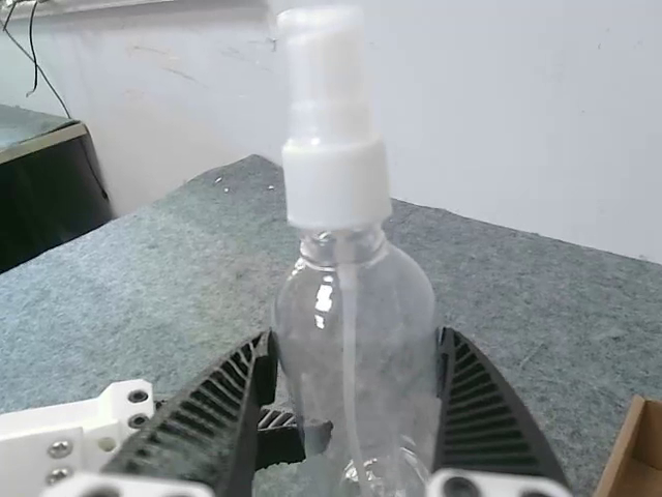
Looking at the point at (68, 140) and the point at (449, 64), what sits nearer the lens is the point at (449, 64).
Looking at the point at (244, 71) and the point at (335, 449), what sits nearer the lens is the point at (335, 449).
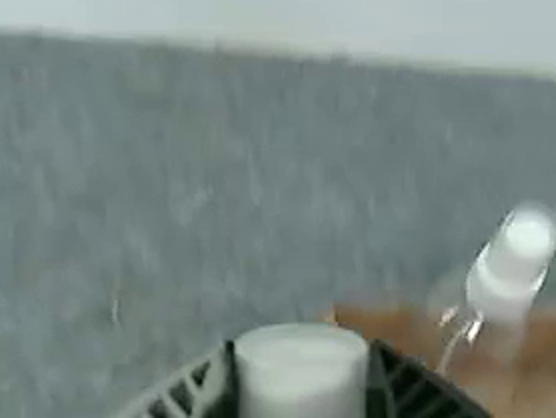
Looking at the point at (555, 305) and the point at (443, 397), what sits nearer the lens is the point at (443, 397).
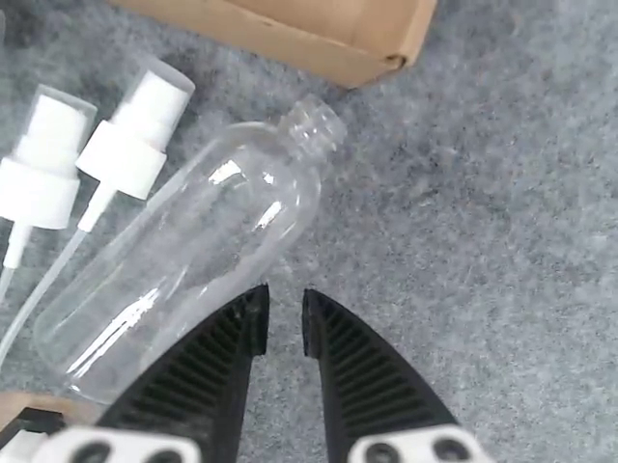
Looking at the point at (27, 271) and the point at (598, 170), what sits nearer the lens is the point at (27, 271).
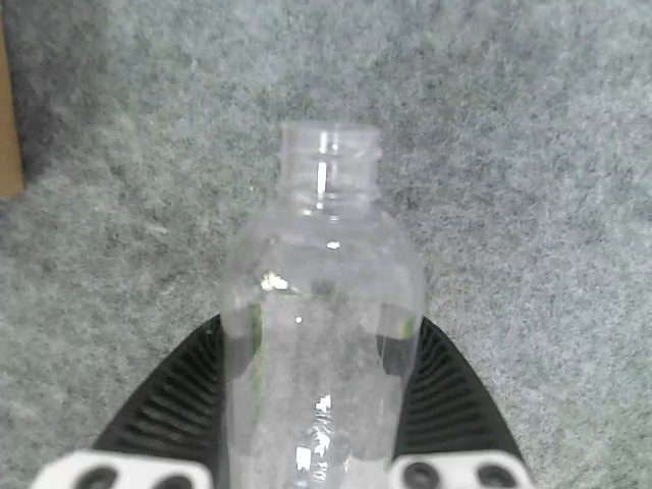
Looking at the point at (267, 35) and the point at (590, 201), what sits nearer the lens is the point at (267, 35).
